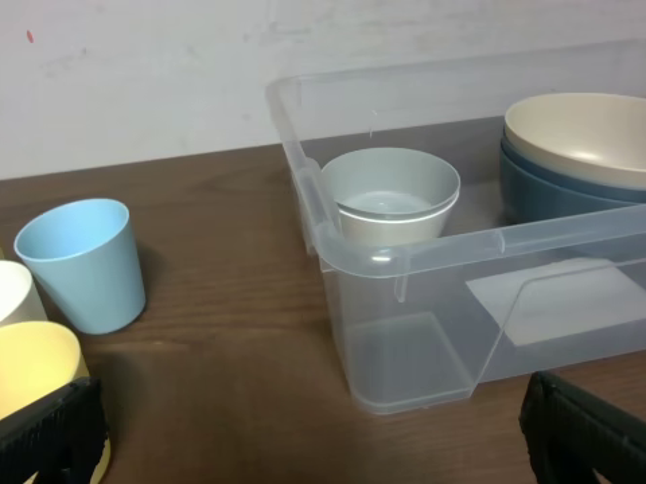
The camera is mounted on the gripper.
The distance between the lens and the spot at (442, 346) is 23.5 cm.
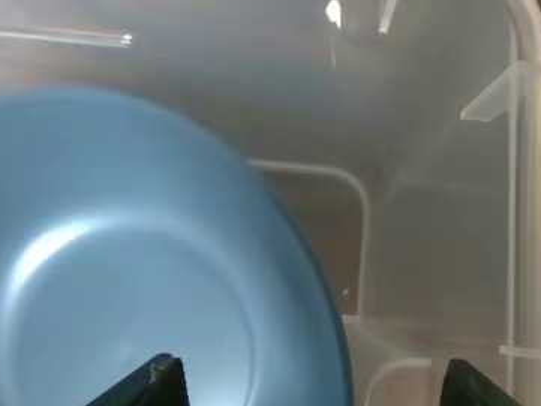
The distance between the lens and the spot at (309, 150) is 22.9 cm.
